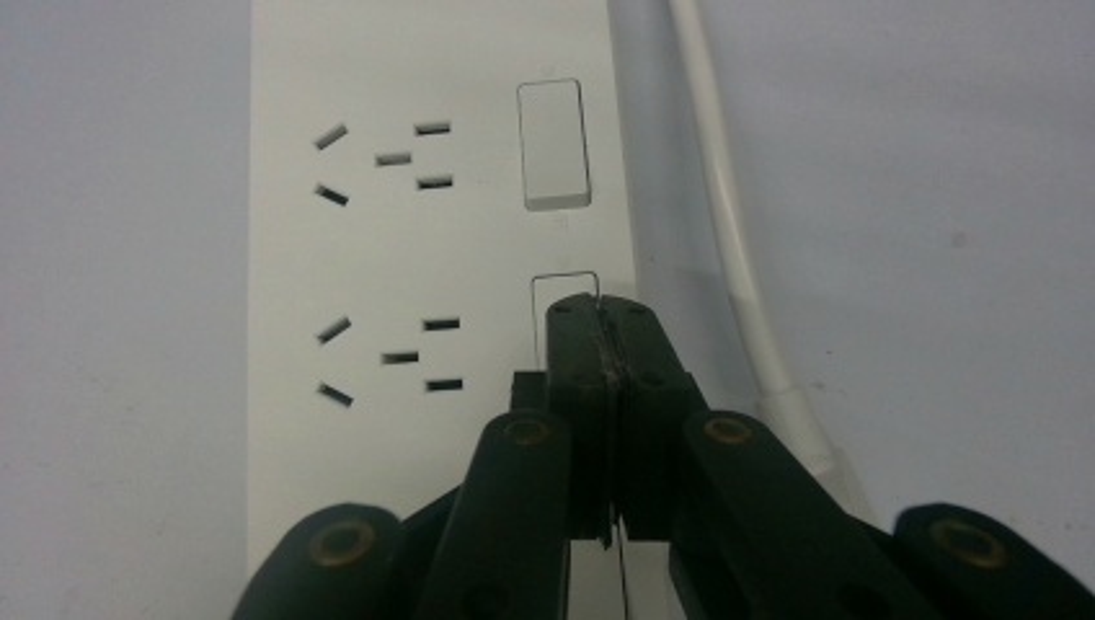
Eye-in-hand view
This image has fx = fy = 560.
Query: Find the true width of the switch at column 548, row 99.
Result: 0.5 inches
